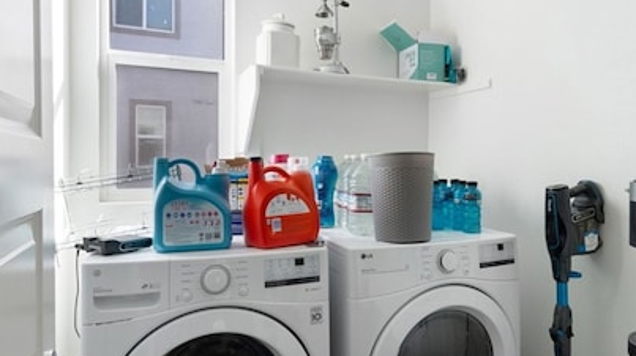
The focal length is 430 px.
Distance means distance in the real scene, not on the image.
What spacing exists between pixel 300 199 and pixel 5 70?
922mm

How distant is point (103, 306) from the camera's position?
1.17 m

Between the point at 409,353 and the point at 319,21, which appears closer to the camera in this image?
the point at 409,353

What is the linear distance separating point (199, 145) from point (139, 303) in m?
1.18

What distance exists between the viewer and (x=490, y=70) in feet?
6.90

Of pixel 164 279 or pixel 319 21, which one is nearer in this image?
pixel 164 279

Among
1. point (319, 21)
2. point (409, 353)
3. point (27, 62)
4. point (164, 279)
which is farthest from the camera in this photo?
point (319, 21)

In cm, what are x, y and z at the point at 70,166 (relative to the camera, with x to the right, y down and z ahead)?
(-108, -5, 192)

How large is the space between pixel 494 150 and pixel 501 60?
1.43ft

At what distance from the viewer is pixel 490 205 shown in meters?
2.13

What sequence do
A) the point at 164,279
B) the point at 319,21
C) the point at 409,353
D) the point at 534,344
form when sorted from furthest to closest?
the point at 319,21 > the point at 534,344 > the point at 409,353 > the point at 164,279

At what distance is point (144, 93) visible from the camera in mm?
2161

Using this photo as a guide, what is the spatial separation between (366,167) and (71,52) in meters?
1.40

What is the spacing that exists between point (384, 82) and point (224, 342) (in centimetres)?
151

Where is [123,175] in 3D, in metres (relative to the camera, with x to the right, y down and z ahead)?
(-0.92, -0.01, 2.09)

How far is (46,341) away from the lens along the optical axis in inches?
31.6

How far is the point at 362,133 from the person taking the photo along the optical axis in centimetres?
243

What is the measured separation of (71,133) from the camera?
1.95m

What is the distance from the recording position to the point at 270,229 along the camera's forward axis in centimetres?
137

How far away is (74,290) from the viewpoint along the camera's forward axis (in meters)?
1.91

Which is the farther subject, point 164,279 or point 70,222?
point 70,222

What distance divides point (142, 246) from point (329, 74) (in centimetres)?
122

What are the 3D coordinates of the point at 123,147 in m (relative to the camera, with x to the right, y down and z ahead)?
(-0.94, -0.15, 2.13)
